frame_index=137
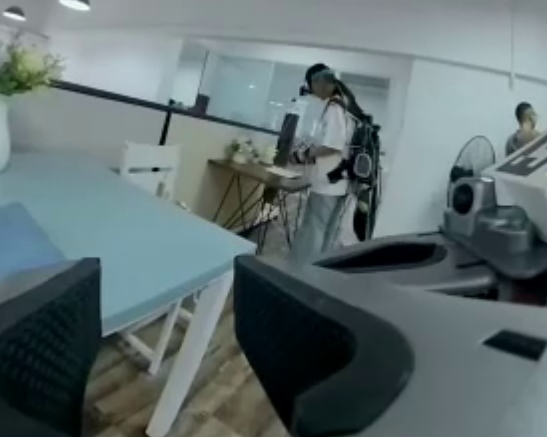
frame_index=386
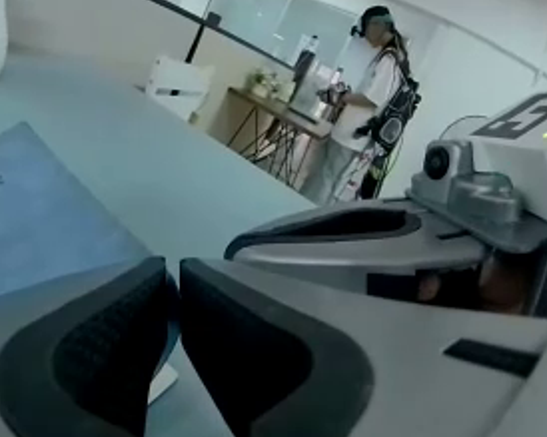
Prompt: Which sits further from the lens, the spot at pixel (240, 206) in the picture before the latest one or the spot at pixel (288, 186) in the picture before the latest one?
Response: the spot at pixel (240, 206) in the picture before the latest one

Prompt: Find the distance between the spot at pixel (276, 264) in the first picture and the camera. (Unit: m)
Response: about 0.10 m

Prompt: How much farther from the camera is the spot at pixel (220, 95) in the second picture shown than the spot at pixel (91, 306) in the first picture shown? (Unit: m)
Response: 1.48 m

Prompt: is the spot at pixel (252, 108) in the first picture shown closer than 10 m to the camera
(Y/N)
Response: Y

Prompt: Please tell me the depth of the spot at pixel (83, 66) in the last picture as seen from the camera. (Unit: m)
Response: about 0.56 m

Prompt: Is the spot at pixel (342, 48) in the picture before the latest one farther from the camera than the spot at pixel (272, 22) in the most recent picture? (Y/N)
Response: N

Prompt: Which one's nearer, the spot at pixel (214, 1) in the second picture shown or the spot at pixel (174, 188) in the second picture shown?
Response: the spot at pixel (174, 188) in the second picture shown

